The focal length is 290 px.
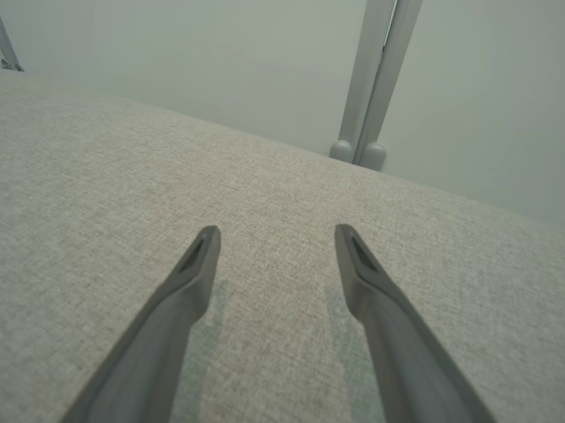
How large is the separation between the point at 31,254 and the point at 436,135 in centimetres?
51.2

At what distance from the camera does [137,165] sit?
177 millimetres

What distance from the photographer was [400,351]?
62 mm

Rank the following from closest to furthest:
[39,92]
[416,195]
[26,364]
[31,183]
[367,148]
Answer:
[26,364], [31,183], [416,195], [39,92], [367,148]

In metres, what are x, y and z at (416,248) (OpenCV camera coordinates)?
(0.066, 0.018, 0.146)

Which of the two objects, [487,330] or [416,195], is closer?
[487,330]

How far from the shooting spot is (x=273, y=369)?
0.092 metres

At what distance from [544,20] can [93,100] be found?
1.694 feet

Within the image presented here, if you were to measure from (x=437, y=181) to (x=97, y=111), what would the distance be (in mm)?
499

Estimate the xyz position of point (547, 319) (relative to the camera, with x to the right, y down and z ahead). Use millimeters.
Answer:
(109, 44, 121)

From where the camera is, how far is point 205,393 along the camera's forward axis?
0.276ft

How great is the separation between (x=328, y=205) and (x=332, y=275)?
0.171 feet

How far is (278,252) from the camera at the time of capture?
13.2 cm

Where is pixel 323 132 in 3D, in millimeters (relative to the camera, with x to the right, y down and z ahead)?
(73, -141, 521)

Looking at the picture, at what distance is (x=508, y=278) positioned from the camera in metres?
0.138

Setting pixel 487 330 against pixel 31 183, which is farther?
pixel 31 183

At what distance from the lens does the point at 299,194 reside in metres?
0.174

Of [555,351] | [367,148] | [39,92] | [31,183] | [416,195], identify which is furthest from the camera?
[367,148]

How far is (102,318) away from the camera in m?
0.098

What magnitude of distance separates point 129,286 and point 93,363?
2.9 cm

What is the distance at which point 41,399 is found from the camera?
77 mm

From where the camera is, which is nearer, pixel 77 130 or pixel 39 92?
pixel 77 130

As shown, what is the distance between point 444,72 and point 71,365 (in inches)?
19.85
